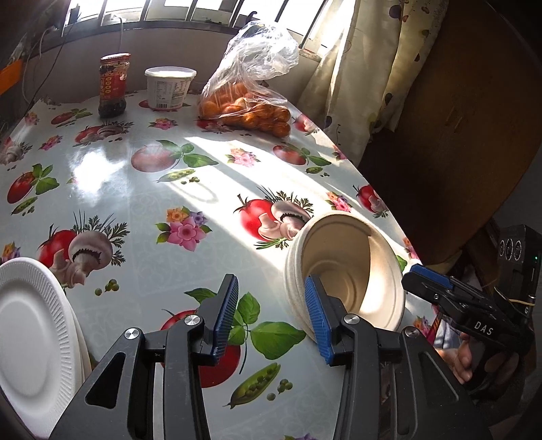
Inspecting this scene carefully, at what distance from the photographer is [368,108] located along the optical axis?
1.642 ft

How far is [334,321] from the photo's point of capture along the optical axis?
7.6 centimetres

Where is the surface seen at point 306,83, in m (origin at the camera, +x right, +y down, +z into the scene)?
(0.146, -0.571, 0.674)

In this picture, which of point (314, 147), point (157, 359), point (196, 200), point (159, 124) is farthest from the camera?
point (314, 147)

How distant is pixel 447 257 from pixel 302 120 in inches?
36.91

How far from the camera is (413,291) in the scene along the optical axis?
15.1 cm

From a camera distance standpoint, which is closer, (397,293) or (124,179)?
(397,293)

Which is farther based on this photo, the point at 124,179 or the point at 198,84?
the point at 198,84

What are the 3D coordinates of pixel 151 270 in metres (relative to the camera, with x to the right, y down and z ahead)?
(-0.108, 0.040, 0.166)

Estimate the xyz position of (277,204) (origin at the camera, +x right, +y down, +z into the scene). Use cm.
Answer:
(1.0, -3.1, 28.1)

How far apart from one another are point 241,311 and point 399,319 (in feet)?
0.489

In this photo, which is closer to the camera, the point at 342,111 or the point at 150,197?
the point at 150,197

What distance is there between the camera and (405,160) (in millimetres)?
824

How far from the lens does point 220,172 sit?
0.931 ft

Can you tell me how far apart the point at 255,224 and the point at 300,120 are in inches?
14.60

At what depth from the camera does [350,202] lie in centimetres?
35.2

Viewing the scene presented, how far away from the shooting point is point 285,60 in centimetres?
26.9

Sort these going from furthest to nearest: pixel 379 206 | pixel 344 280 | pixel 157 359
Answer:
1. pixel 379 206
2. pixel 344 280
3. pixel 157 359

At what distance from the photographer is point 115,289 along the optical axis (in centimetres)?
14.0

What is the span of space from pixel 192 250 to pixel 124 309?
0.089m

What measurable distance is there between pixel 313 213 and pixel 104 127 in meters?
0.410

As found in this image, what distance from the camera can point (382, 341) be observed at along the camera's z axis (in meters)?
0.063

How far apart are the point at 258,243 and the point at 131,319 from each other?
0.502 feet
